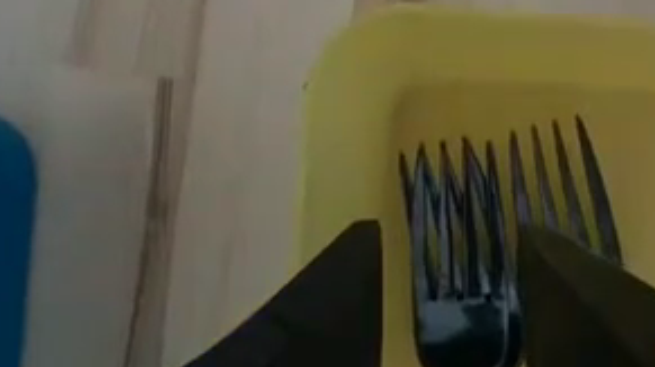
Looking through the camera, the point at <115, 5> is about 214mm away.
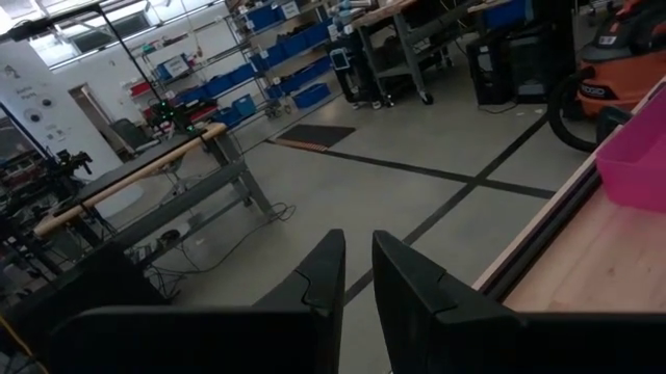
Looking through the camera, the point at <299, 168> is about 3416mm away.
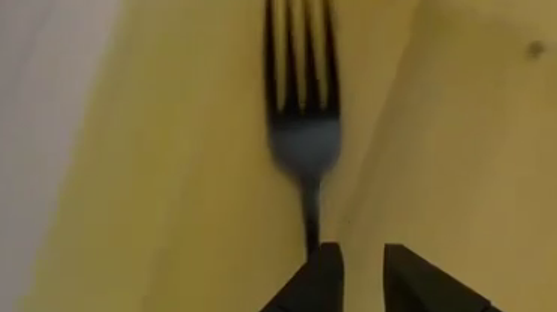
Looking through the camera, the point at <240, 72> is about 174mm away.
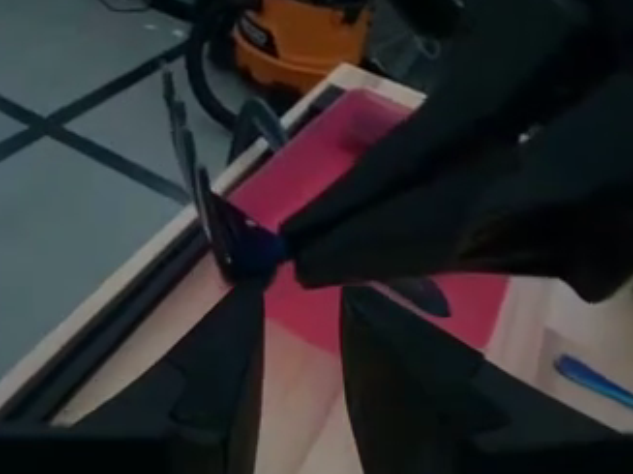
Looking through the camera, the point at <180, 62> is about 2427mm away.
